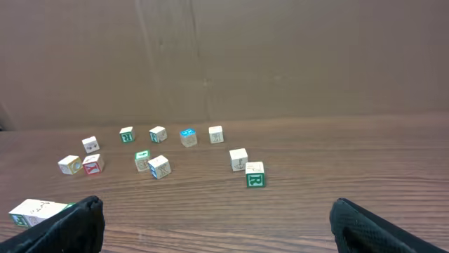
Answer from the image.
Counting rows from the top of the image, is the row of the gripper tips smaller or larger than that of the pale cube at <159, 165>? Larger.
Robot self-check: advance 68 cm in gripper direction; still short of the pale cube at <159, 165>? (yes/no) No.
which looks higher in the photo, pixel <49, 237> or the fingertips The fingertips.
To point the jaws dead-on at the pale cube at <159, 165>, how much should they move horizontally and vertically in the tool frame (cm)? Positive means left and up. [12.0, -17.4]
